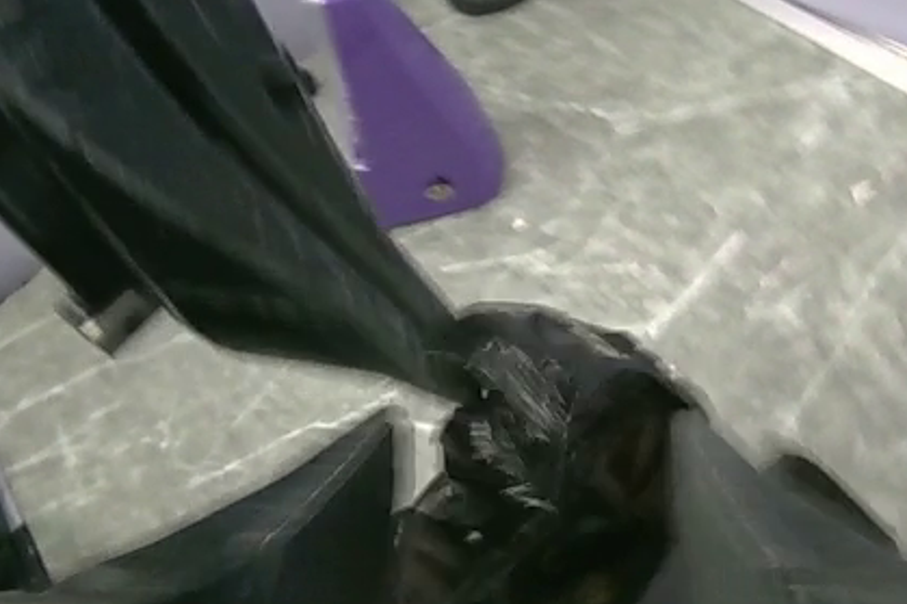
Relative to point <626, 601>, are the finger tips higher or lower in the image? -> higher
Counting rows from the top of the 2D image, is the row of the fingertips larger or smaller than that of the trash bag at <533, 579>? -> smaller
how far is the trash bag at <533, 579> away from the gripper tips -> 4.2 centimetres
